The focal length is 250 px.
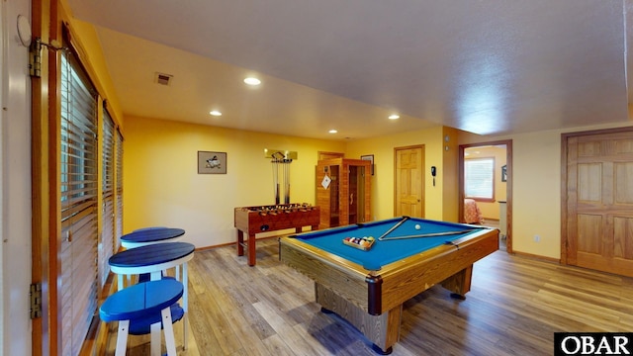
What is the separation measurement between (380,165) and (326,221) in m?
1.81

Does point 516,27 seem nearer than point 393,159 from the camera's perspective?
Yes

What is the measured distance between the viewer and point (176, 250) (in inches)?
73.0

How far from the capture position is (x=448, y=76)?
1.92 m

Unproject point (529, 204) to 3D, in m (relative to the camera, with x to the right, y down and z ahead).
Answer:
(3.62, 0.44, 4.17)

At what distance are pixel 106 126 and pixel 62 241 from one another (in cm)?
166

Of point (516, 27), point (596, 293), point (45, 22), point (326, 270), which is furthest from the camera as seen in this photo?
point (596, 293)

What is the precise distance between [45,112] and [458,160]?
5.63 m

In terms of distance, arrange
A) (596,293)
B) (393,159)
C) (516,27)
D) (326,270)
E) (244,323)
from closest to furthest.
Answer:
(516,27) → (326,270) → (244,323) → (596,293) → (393,159)

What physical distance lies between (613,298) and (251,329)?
3.92 metres

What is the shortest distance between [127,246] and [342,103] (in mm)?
2753

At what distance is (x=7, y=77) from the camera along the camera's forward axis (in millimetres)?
658

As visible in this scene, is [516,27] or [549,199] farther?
[549,199]

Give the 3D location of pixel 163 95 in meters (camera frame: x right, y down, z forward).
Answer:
(-1.80, -0.97, 2.89)

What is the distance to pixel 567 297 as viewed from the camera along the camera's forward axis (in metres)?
2.74

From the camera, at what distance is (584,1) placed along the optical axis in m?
1.08

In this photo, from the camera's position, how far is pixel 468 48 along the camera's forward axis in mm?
1496

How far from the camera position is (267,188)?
5281 mm

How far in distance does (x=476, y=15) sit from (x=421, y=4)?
11.6 inches

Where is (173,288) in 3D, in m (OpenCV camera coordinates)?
(-0.90, 0.70, 1.56)

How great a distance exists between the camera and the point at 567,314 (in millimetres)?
2387

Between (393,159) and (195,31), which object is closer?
(195,31)

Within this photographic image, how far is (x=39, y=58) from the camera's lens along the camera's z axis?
2.58 ft
